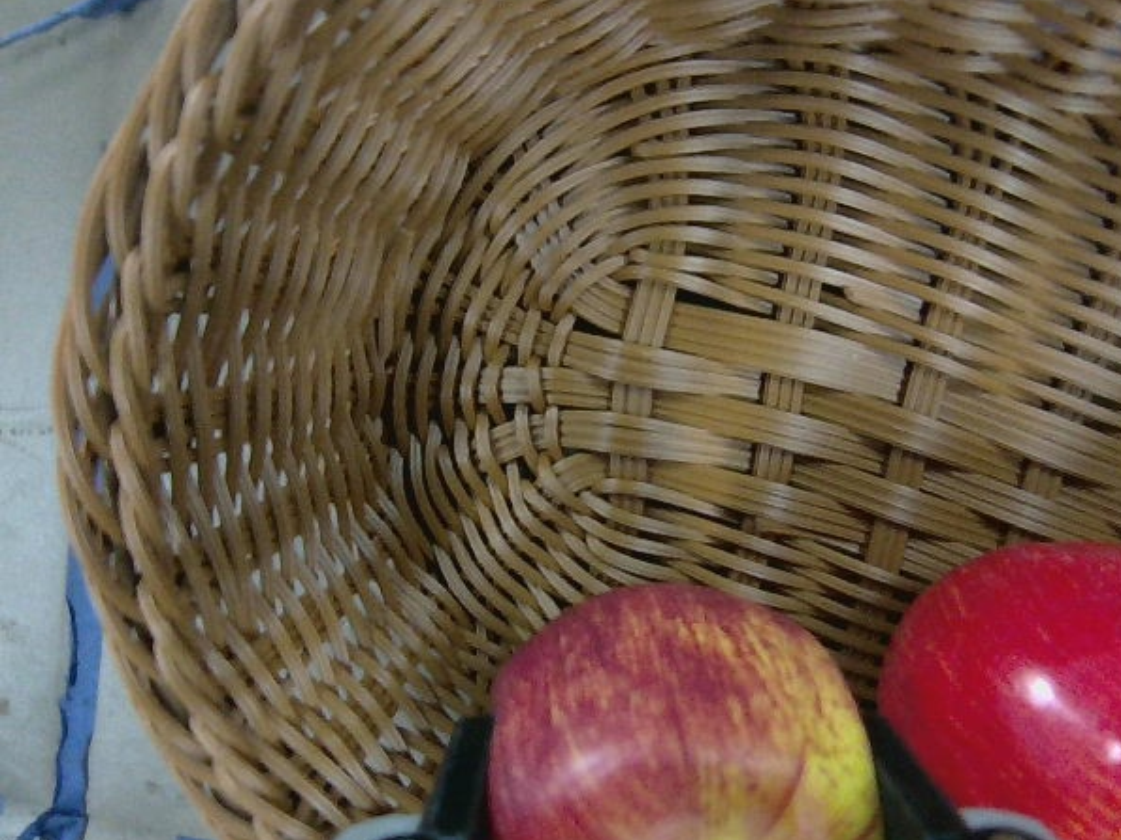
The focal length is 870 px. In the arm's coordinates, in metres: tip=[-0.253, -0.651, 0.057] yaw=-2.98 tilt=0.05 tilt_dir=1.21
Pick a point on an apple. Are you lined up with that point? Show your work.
Apple: pixel (681, 754)
Where the gripper would land: (673, 765)
Error right in the picture ≈ 0.000 m
Error up in the picture ≈ 0.017 m
Picture right, in the arm's axes = (cos(yaw), sin(yaw)) = (cos(-2.98), sin(-2.98)) = (-0.987, -0.161)
Picture up, in the arm's axes = (-sin(yaw), cos(yaw)) = (0.161, -0.987)
Move = error right × picture right + error up × picture up = 0.000 × (-0.987, -0.161) + 0.017 × (0.161, -0.987) = (0.003, -0.017) m
Goal = tip + move = (-0.253, -0.651) + (0.003, -0.017) = (-0.250, -0.668) m
Length of the move = √(0.003² + (-0.017)²) = 0.017 m
Lined up (within 0.02 m)? 0.017 < 0.02, so yes
